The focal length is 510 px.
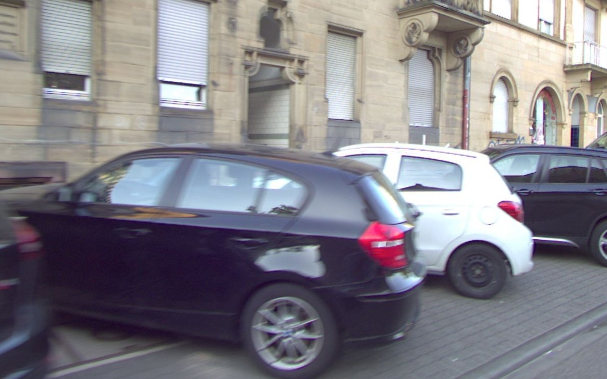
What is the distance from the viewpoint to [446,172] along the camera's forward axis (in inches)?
220

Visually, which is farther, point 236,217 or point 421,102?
point 421,102

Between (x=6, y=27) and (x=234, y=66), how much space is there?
13.1 ft

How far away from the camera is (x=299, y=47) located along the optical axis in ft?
36.0

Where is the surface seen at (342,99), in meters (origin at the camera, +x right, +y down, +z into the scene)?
(0.95, -2.13, 12.30)

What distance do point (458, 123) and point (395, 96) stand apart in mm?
3033

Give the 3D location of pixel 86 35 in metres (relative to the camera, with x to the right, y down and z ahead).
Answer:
(-3.60, -2.47, 8.21)

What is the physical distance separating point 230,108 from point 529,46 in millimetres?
12920

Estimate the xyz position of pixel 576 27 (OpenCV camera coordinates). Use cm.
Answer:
(1113, -637, 2077)

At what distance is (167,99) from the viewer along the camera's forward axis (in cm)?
932

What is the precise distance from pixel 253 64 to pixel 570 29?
1566 cm

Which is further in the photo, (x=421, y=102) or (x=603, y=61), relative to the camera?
(x=603, y=61)

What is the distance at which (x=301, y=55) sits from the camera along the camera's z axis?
11.0 m

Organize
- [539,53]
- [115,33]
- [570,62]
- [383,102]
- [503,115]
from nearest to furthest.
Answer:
[115,33] → [383,102] → [503,115] → [539,53] → [570,62]

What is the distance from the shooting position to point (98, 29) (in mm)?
8226

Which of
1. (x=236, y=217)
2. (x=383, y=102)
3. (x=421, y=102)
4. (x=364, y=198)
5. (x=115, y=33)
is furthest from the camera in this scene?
(x=421, y=102)

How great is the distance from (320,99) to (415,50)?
4.16m

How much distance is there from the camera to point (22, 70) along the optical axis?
742 centimetres

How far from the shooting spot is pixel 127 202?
4.01 meters

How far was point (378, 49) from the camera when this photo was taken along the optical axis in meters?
12.7

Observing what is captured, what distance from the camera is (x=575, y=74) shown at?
66.7 ft

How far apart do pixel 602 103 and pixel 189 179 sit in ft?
83.6

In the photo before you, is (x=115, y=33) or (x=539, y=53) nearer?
(x=115, y=33)
